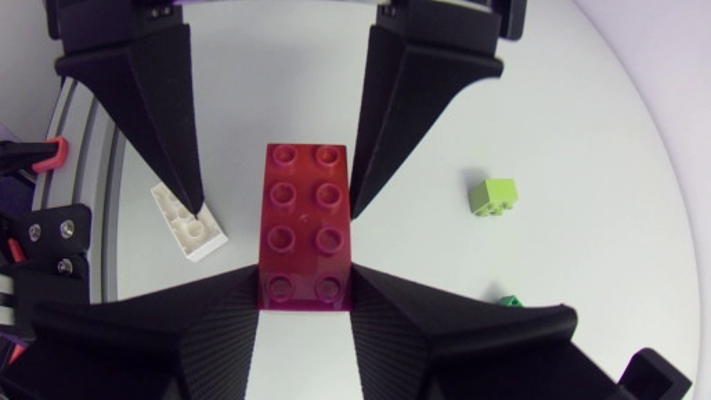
* **pixel (295, 168) camera depth:** 119mm
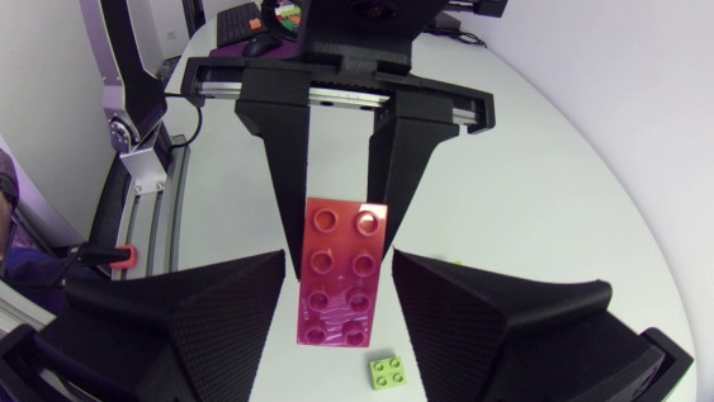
* **pixel (329, 273) camera depth:** 110mm
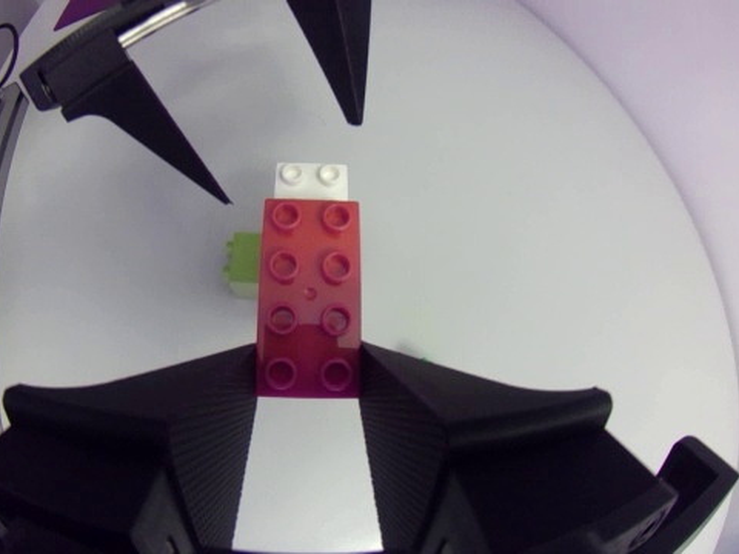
* **pixel (337, 307) camera depth:** 111mm
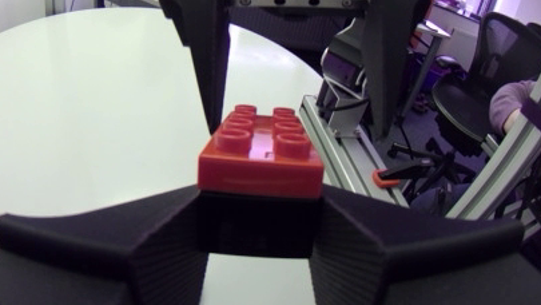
* **pixel (148, 11) camera depth:** 811mm
